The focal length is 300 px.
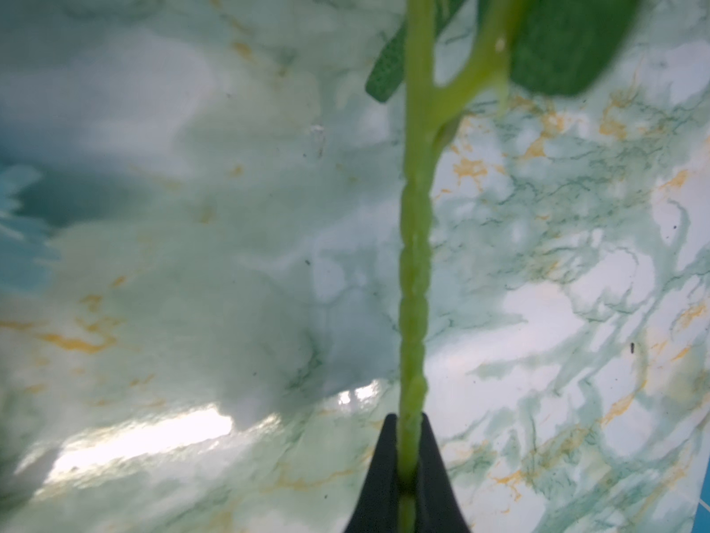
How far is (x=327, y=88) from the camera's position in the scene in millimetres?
88

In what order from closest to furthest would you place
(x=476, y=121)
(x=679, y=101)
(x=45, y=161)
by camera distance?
(x=45, y=161)
(x=476, y=121)
(x=679, y=101)

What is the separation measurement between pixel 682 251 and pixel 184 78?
9.51 inches

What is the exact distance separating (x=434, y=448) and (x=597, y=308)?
123 mm

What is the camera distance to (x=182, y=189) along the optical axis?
0.086m

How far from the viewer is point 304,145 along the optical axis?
0.295ft

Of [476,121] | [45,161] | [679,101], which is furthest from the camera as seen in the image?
[679,101]

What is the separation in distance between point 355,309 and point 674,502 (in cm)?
31.3

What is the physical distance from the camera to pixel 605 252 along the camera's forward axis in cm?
13.0

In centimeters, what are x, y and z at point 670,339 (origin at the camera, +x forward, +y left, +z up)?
(15.9, -19.5, -4.3)

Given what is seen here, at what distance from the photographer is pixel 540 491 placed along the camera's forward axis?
155 mm

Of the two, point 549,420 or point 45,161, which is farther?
point 549,420

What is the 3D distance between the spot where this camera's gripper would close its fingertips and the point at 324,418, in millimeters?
30

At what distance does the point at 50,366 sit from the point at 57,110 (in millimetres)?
58

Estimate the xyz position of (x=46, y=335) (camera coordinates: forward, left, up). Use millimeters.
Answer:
(86, 76, -16)

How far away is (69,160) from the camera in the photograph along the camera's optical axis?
79 mm

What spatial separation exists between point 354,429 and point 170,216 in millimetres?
91

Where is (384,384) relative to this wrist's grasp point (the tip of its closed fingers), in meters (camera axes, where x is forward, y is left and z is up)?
(0.020, 0.002, 0.006)

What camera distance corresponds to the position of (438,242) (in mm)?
107

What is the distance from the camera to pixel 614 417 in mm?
160

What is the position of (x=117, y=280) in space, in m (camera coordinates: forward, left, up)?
(0.087, 0.061, -0.003)

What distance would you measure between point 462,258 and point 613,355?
0.119 metres

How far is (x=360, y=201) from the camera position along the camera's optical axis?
0.097 m

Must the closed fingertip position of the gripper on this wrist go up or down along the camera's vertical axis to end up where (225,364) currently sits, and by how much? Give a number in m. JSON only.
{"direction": "up", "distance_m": 0.021}

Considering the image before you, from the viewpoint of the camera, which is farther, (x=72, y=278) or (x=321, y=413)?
(x=321, y=413)

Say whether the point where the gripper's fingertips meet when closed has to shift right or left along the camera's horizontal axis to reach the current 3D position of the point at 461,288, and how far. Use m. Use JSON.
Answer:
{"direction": "right", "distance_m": 0.029}

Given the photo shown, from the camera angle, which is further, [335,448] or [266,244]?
[335,448]
